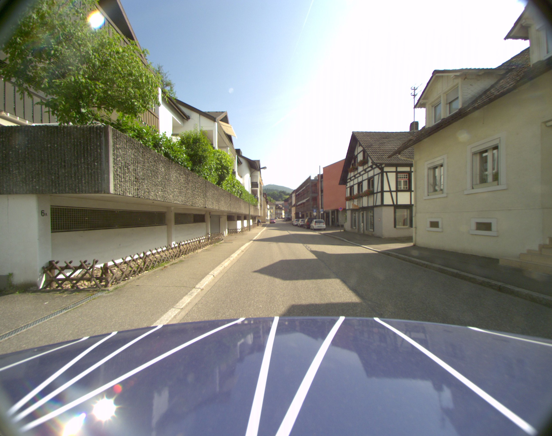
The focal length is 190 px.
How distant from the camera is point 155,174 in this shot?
524 centimetres

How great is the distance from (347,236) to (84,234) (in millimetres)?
16539

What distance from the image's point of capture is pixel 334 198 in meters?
32.1

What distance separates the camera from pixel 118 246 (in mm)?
6091

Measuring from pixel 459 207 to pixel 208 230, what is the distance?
13.6 meters

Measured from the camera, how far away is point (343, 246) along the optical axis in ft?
40.9

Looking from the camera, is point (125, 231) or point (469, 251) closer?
point (125, 231)

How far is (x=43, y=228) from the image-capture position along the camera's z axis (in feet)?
13.0

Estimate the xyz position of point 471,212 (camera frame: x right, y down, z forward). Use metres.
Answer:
(7.16, -0.28, 7.12)

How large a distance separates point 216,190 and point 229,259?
14.8ft

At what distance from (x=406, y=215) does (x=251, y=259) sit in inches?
505

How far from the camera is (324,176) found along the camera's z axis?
34537 millimetres

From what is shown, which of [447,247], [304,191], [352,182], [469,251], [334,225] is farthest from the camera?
[304,191]

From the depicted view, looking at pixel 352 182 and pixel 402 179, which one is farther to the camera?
pixel 352 182

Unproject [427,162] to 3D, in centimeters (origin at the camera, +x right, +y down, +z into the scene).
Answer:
(719, -278, 927)

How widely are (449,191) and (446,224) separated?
1373 mm

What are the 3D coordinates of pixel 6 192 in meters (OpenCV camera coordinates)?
(-5.07, -0.52, 3.63)

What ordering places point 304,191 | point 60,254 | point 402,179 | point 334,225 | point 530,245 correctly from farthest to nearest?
1. point 304,191
2. point 334,225
3. point 402,179
4. point 530,245
5. point 60,254

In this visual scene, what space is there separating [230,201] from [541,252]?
45.1ft

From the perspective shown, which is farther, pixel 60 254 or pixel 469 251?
pixel 469 251

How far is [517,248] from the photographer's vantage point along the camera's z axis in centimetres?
578

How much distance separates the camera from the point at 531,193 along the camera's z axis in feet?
17.9

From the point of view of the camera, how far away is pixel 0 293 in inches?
148
